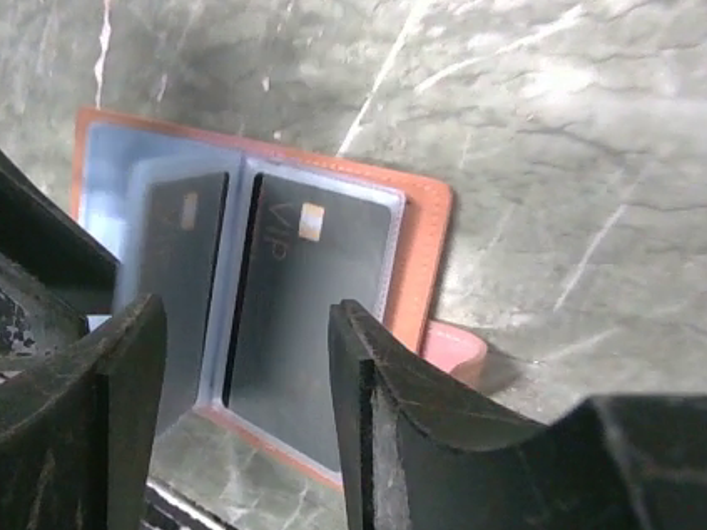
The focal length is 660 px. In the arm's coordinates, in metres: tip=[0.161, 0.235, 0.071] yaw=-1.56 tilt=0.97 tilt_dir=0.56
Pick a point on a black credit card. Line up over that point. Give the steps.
Black credit card: pixel (316, 246)
Going straight down, the gripper lands at: (373, 276)
Offset right in the picture ≈ -0.022 m
Offset up in the picture ≈ 0.006 m
Picture right, in the arm's axes = (cos(yaw), sin(yaw)) = (cos(-1.56), sin(-1.56)) = (0.011, -1.000)
Picture up, in the arm's axes = (-sin(yaw), cos(yaw)) = (1.000, 0.011)
Move = offset right × picture right + offset up × picture up = -0.022 × (0.011, -1.000) + 0.006 × (1.000, 0.011) = (0.006, 0.022) m
Target = tip + move = (0.161, 0.235) + (0.006, 0.022) = (0.167, 0.257) m
Distance to move = √(0.006² + 0.022²) = 0.023 m
Lined up to begin with (within 0.02 m)? 0.023 ≥ 0.02, so no
